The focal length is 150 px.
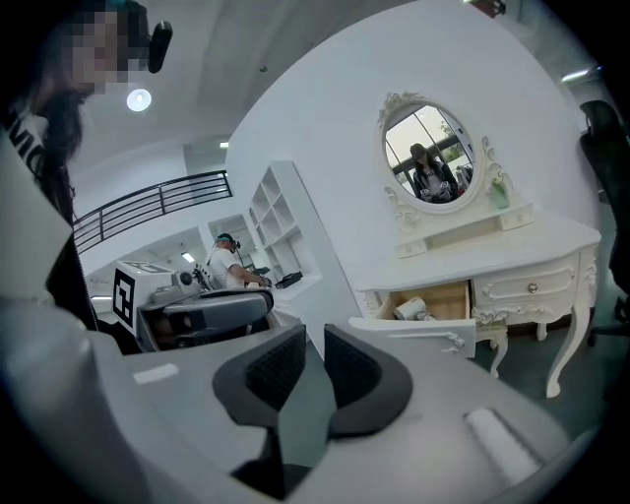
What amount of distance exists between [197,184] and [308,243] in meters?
3.345

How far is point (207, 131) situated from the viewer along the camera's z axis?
2.675 meters

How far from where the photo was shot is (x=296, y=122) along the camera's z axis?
1090 mm

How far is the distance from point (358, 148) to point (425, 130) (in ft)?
1.363

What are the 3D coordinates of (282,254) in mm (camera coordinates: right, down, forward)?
(-391, 39, 1804)

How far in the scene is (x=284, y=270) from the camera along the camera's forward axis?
178.1cm

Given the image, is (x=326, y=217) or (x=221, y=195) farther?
(x=221, y=195)

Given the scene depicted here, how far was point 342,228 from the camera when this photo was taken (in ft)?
3.990

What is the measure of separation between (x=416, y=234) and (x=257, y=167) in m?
2.105

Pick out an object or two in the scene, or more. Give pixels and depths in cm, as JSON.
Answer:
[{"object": "drawer", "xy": [445, 297], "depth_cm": 46.0}, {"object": "hair dryer", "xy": [410, 309], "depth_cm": 45.2}]

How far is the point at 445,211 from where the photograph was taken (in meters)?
0.595

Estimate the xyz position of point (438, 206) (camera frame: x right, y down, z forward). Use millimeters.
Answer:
(648, -235, 620)

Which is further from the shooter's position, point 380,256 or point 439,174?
point 380,256

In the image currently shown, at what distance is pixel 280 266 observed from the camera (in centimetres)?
188.4

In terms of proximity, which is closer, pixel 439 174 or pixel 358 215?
pixel 439 174

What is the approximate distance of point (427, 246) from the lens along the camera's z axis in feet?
2.126

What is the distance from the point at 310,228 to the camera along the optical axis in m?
1.282

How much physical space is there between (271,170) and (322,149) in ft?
1.625
